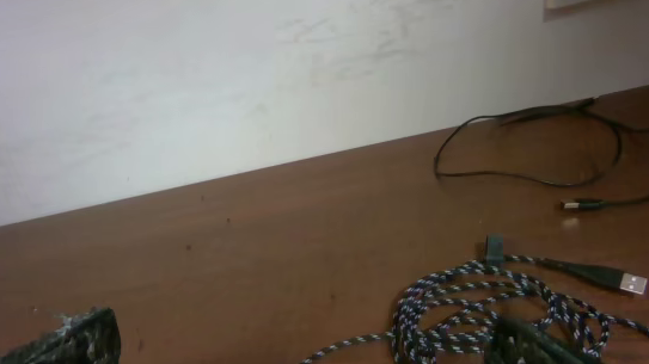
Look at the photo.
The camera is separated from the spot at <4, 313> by 440 mm.
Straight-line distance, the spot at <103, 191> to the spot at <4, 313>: 267 mm.
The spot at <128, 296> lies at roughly 415 mm from the camera.
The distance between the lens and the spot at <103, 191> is 667 mm.
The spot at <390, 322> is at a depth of 312 mm.
